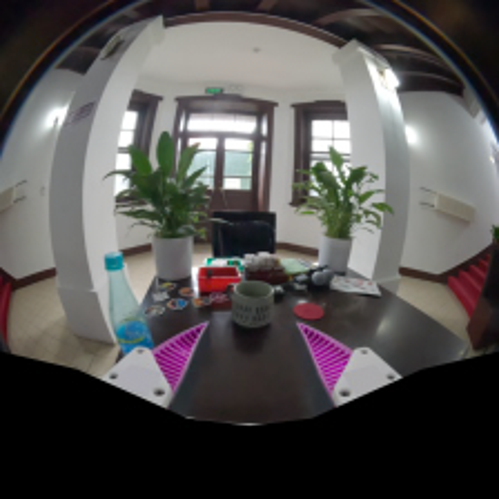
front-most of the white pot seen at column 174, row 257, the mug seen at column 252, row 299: the mug
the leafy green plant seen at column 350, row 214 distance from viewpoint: 74.7 centimetres
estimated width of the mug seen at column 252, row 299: 9.2 centimetres
